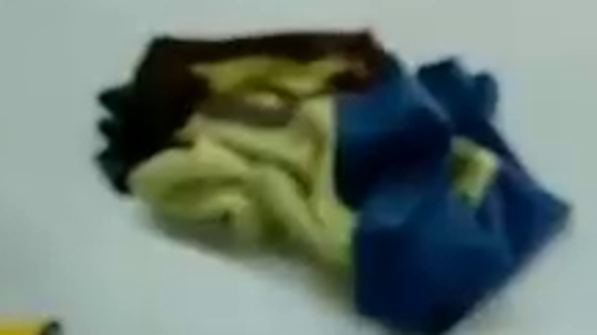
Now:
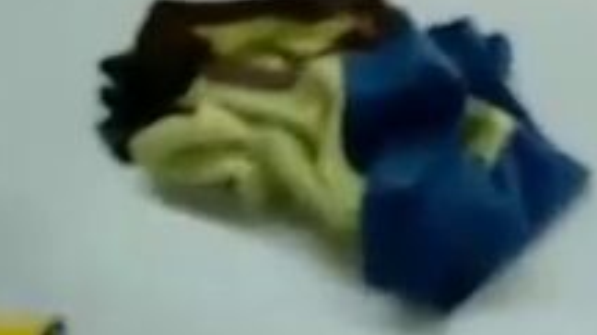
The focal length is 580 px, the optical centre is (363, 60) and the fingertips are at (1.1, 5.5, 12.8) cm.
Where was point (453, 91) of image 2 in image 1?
[440, 132]
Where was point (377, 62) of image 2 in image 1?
[368, 104]
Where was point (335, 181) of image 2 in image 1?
[328, 217]
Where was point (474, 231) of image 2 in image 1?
[458, 267]
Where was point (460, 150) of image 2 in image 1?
[446, 190]
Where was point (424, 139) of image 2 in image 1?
[413, 179]
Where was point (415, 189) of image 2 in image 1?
[404, 228]
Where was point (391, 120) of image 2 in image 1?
[381, 160]
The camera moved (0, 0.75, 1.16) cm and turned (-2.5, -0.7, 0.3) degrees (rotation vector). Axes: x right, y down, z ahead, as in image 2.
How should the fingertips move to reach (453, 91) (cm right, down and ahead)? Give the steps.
Same point in image 1: (440, 132)
Lens distortion: small
With the camera's turn undone = (440, 132) rotated by (2.5, 0.7, -0.3) degrees = (447, 106)
Parallax in y = 106 - 91 = 15 px
Pixels from centre = 106 - 60 = 46 px
Depth = (focal length · move down - pixels from centre · move ahead) / parallax = (580 · 0.75 - 46 · 1.16) / 15 = (435 - 53.36) / 15 = 381.64 / 15 = 25.4 cm
Right of the camera = (x - centre x) · depth / focal length = (453 - 363) · 25.4 / 580 = 3.9 cm
Down from the camera = (y - centre y) · depth / focal length = (91 - 60) · 25.4 / 580 = 1.4 cm
Offset = (right, down, depth) - fingertips = (3.9, 1.4, 25.4) - (1.1, 5.5, 12.8) = (2.8, -4.1, 12.6) cm
Is that point where the fingertips would close? no
